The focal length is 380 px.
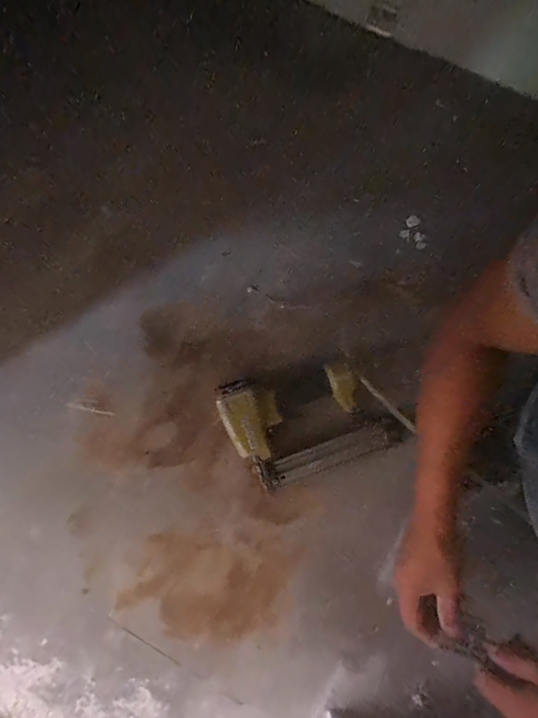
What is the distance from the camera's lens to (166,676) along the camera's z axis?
0.492 metres

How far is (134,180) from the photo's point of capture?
0.509m

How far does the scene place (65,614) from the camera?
50.3 centimetres

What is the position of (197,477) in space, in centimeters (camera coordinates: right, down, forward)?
(-10.4, 17.3, 55.0)

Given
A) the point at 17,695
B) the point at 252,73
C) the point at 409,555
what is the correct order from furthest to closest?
the point at 17,695 > the point at 409,555 > the point at 252,73

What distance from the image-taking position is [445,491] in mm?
434

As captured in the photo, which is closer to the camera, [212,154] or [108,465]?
[212,154]

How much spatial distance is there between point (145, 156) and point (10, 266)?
255 mm

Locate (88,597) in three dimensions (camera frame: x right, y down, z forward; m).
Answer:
(-0.244, 0.323, 0.509)

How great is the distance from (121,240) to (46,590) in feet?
1.629

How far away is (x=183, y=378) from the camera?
0.582 m

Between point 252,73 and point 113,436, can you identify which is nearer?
point 252,73

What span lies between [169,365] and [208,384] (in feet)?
0.227

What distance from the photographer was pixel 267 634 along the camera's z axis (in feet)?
1.679

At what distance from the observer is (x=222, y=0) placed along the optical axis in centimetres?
33.5

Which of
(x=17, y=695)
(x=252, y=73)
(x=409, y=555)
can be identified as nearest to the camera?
(x=252, y=73)

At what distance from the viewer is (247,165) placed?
1.585 ft

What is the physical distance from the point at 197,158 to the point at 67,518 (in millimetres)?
521

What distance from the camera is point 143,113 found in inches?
17.73

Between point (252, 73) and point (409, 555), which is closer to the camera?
point (252, 73)

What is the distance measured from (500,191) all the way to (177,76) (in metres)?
0.355

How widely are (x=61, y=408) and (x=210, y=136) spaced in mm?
436

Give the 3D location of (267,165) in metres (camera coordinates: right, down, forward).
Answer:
(-0.002, -0.244, 0.474)
